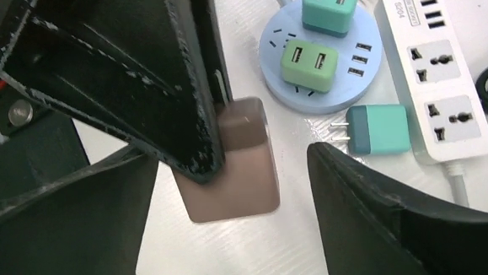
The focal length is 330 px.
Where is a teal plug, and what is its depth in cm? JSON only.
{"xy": [329, 2], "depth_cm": 25.2}
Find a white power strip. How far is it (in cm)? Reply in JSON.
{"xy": [450, 131], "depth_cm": 25.4}
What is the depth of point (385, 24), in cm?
29.2
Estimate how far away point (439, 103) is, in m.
0.260
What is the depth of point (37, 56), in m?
0.106
